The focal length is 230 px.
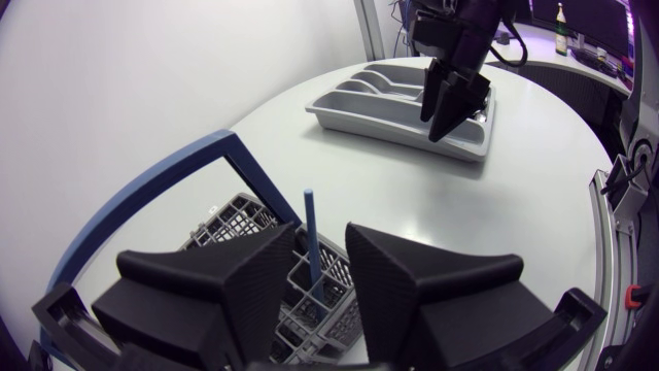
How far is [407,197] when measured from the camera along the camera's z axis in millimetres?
306

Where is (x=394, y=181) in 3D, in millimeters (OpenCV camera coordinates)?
(111, 20, 334)

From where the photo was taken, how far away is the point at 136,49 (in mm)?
392

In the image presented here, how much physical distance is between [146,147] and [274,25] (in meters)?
0.578

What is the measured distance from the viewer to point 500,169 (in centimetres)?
28.4

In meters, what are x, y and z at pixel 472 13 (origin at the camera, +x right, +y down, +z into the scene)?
(0.174, -0.177, 0.180)

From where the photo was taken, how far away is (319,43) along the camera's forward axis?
0.890 metres

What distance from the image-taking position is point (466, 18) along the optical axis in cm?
18.7

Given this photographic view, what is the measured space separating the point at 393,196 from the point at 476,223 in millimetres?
122

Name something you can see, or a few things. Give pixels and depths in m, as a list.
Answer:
- blue stick (312,232): 0.109 m

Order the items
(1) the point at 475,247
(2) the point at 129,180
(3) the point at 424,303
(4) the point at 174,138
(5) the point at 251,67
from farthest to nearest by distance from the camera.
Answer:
(5) the point at 251,67 → (4) the point at 174,138 → (2) the point at 129,180 → (1) the point at 475,247 → (3) the point at 424,303

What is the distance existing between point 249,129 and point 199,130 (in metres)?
0.159

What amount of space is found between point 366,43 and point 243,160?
85.3cm

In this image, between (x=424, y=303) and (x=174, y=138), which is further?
(x=174, y=138)

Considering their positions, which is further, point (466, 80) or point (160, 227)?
point (160, 227)

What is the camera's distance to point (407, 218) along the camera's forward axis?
28.0 centimetres

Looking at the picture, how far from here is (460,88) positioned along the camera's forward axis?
0.637 ft

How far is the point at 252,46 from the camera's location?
2.194 feet
